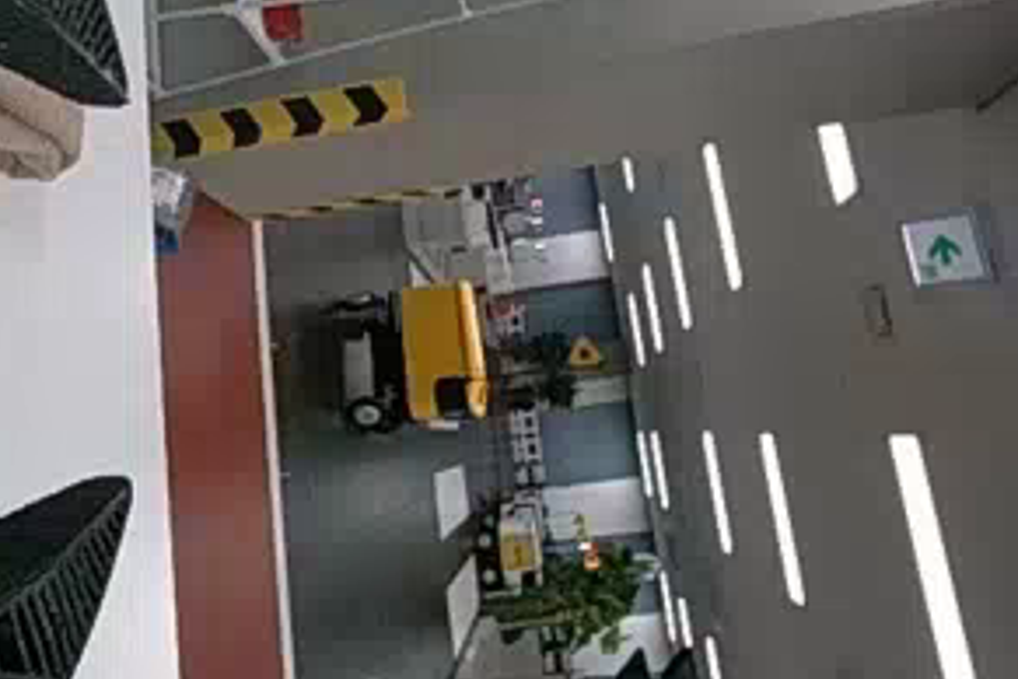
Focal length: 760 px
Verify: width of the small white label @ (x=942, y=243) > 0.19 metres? Yes
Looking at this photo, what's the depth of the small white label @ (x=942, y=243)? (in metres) 2.70 metres
